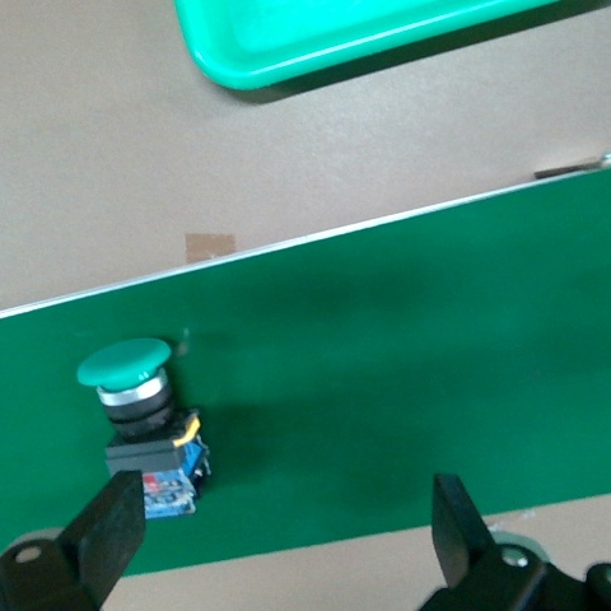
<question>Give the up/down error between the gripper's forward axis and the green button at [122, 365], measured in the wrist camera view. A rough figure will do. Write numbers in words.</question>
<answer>Thirty millimetres up</answer>
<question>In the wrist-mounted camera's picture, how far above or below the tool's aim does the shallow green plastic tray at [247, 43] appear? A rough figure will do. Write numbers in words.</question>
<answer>One hundred eighty-seven millimetres up</answer>
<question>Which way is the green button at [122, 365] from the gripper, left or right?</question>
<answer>Left</answer>
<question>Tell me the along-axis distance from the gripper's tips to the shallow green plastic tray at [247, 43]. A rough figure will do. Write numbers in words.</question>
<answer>One hundred eighteen millimetres</answer>
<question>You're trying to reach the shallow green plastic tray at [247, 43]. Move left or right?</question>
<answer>Left</answer>
